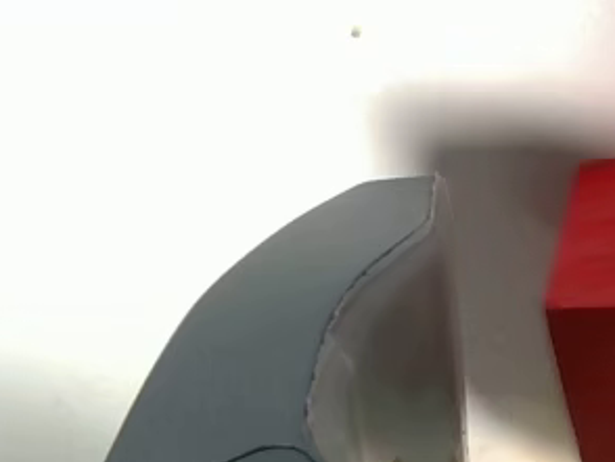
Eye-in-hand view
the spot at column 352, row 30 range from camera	0.143 m.
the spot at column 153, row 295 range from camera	0.209 m.
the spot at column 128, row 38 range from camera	0.164 m.
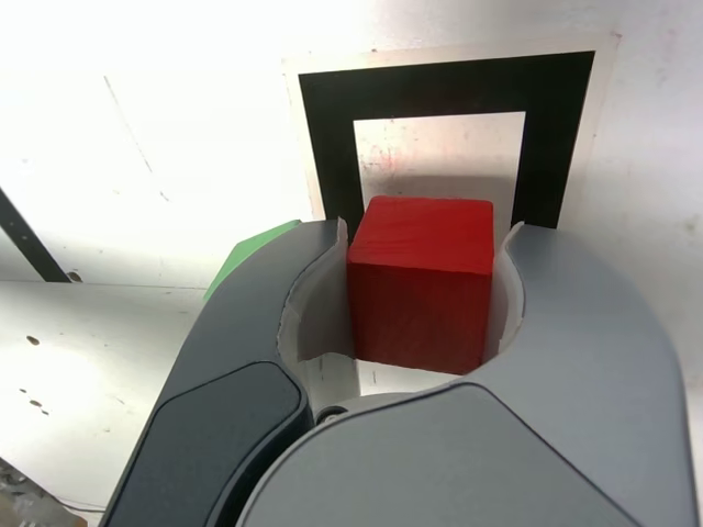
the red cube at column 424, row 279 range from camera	0.115 m.
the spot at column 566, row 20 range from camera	0.129 m.
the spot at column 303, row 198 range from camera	0.189 m.
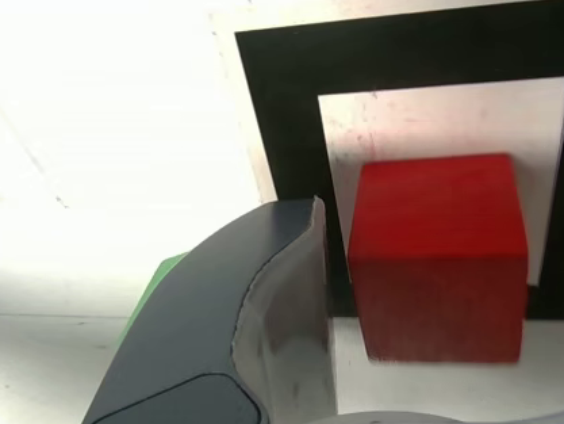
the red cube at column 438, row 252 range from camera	0.116 m.
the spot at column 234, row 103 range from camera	0.147 m.
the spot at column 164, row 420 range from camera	0.069 m.
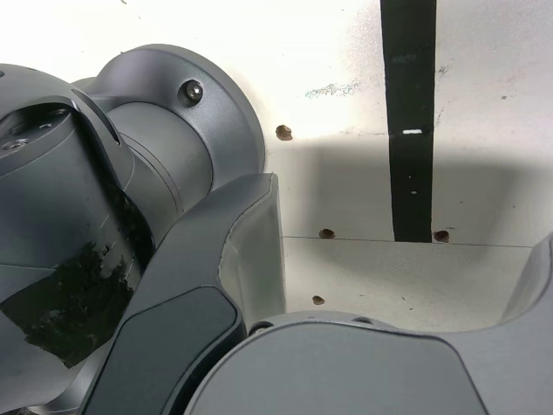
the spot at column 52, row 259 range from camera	0.100 m.
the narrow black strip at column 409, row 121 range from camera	0.156 m.
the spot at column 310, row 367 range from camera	0.054 m.
